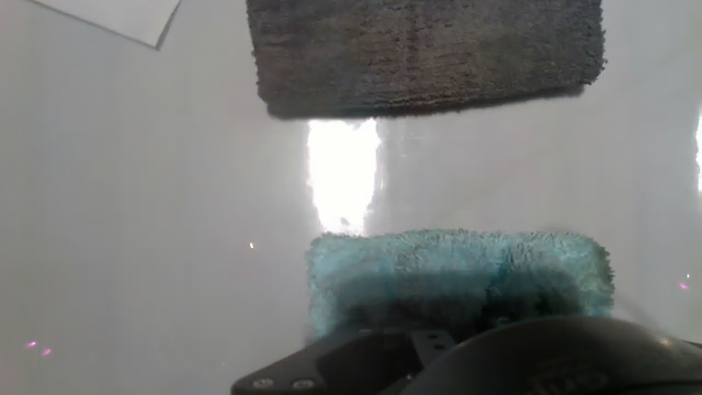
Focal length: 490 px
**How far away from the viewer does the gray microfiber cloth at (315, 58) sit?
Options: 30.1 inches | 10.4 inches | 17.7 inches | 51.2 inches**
10.4 inches

